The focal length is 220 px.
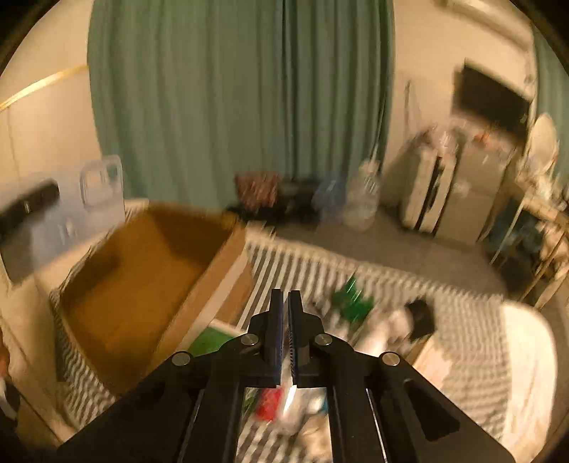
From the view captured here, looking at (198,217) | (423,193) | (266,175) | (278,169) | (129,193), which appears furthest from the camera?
(278,169)

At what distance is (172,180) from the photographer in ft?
3.072

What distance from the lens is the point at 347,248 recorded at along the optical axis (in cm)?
136.7

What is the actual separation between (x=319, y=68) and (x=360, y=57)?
36.4cm

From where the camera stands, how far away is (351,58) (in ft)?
4.126

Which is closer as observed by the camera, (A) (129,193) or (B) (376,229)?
(A) (129,193)

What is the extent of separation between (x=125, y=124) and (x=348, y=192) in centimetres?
135.1

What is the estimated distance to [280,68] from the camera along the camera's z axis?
1447 mm

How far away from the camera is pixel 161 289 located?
0.366 meters

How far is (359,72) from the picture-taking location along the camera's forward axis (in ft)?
4.242

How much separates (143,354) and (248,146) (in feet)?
5.041

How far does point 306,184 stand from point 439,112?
1411mm

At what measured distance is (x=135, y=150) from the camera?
69.1 centimetres

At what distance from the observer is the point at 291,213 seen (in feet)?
5.116

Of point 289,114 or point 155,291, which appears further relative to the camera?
point 289,114

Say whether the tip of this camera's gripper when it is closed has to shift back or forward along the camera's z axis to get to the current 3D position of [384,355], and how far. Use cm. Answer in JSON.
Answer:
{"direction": "back", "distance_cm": 6.8}

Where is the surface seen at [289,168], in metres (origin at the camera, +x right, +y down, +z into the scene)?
(0.042, -0.678, 2.048)

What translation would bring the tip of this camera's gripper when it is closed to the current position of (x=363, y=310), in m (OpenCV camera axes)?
(0.122, 0.076, 0.188)

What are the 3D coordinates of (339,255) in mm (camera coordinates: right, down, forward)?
(334, 101, 1323)

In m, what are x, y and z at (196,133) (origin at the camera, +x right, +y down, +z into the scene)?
(-0.459, -0.544, 0.973)

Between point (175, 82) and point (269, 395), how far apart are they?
1138 mm

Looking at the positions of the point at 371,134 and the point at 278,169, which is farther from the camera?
the point at 278,169

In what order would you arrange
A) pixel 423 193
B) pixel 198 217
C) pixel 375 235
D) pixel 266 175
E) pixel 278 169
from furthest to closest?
pixel 278 169, pixel 266 175, pixel 375 235, pixel 423 193, pixel 198 217

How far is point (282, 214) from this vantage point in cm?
147.9

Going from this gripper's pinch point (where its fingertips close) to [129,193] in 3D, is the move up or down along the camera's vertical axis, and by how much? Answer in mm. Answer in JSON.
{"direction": "up", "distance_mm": 238}

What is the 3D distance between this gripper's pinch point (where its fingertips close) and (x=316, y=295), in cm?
24.7

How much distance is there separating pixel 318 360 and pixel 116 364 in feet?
1.220
